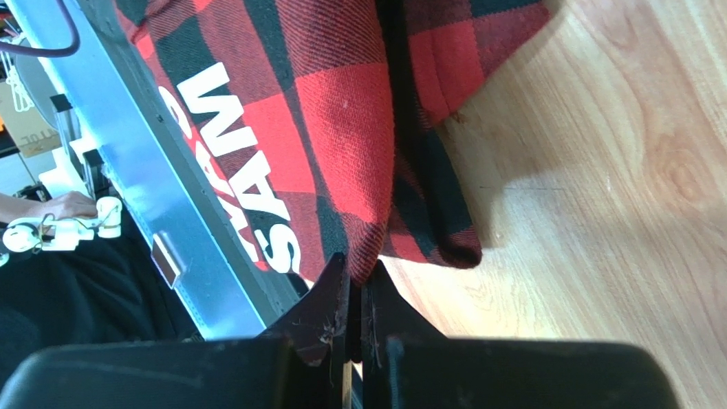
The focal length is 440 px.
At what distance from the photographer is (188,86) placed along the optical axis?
20.1cm

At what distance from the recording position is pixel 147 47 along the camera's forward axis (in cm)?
21.2

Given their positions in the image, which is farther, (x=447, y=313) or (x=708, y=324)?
(x=447, y=313)

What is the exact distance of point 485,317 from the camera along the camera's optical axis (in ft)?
0.63

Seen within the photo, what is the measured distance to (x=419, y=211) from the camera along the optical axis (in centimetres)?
16.4

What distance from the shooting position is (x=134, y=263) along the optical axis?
0.94 metres

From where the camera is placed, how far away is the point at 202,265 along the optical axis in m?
0.56

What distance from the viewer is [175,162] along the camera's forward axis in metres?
0.43

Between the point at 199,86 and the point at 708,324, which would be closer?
the point at 708,324

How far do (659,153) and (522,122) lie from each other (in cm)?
3.9

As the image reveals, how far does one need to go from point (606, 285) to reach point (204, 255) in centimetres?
46.5

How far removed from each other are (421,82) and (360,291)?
69 millimetres

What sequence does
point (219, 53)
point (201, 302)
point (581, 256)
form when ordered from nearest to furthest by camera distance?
point (581, 256) → point (219, 53) → point (201, 302)

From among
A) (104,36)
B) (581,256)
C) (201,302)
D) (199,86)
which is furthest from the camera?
(201,302)

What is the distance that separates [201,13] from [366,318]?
0.463 feet

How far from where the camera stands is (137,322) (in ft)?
3.03

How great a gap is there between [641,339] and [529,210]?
53 mm

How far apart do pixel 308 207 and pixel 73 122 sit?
82.0 centimetres

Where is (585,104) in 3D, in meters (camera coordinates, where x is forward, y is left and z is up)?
(0.122, -0.061, 0.027)

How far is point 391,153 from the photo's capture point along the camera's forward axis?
122 mm

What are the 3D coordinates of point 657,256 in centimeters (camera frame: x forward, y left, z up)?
(12.4, -8.3, -1.5)

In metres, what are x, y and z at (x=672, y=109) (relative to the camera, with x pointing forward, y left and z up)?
(0.107, -0.074, 0.023)

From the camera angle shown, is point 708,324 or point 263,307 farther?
point 263,307
